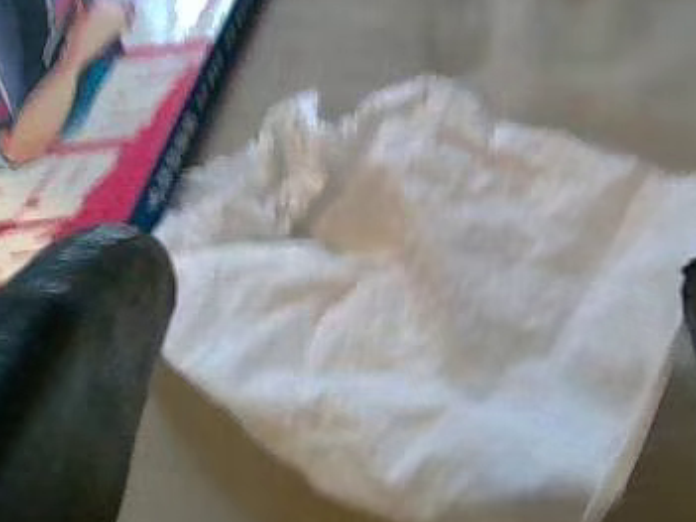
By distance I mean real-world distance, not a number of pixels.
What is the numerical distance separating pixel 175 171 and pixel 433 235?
0.071m

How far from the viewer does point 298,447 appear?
0.537 feet

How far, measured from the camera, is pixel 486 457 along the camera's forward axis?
0.157m

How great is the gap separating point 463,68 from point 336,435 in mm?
116

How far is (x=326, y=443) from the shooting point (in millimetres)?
163

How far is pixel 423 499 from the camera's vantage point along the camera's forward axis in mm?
155

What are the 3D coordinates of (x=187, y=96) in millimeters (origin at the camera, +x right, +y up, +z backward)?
(-42, 44, -216)

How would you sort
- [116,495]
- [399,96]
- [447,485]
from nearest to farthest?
[116,495], [447,485], [399,96]

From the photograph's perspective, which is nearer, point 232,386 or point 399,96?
point 232,386

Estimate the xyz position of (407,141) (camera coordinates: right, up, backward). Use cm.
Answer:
(1.5, 2.9, -19.7)

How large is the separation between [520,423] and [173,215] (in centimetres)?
10.0

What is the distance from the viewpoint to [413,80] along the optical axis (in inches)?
8.93

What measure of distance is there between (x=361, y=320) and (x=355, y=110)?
0.071m

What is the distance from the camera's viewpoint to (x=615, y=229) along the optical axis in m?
0.179

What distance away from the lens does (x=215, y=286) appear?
0.188 metres

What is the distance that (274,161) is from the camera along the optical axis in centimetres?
20.4

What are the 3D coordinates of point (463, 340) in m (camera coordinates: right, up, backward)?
(0.025, -0.017, -0.171)

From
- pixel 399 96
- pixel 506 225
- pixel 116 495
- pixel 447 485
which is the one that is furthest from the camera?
pixel 399 96

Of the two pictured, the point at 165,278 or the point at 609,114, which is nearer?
the point at 165,278

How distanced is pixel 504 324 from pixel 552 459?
3.1 cm

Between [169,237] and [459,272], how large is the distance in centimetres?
7.2

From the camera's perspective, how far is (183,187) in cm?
20.9
